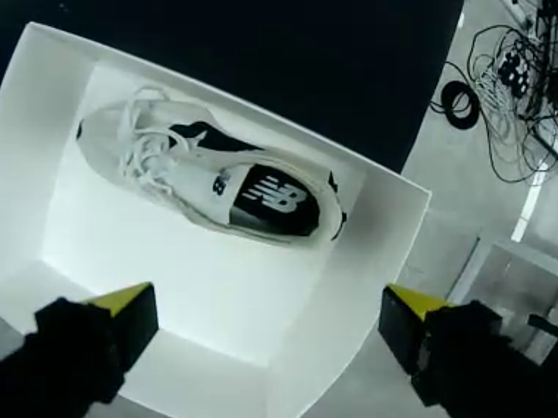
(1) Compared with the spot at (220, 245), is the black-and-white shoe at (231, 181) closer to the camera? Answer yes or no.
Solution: Yes.
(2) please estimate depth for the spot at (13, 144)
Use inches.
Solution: 8.9in.
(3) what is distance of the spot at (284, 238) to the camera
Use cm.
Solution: 26.9cm.
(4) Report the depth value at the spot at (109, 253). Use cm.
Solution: 35.6cm.
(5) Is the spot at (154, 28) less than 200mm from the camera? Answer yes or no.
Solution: No.
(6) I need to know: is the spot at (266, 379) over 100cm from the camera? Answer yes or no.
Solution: No.
